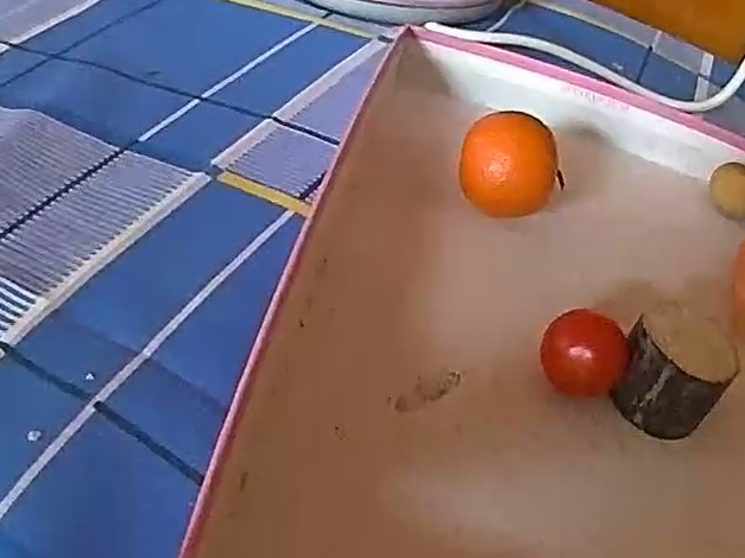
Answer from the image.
(1) If the red tomato near (583,352)'s image x-coordinate (increasing rightward) were mistakenly reported using the beige ball's, would the value be too small or too large?
Options: too large | too small
Solution: too large
(2) If the beige ball should be pushed away from the red tomato near (583,352), do the fingers go on its right or left side in the camera image?
Options: left | right
Solution: left
(3) Which of the image's two halves, left or right, should you print if you want the dark cut cylinder near (676,371) out of the print?
Options: right | left
Solution: left
